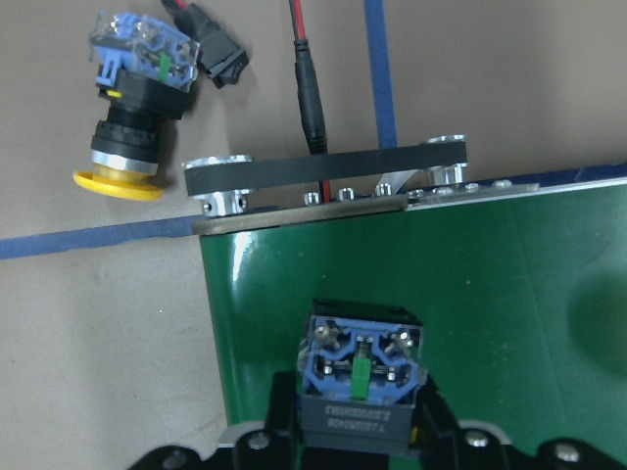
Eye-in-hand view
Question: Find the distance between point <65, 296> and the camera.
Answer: Somewhere near 23.3 centimetres.

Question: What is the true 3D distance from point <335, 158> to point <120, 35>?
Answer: I'd say 10.4 centimetres.

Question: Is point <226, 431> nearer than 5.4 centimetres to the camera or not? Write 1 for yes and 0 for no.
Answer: 0

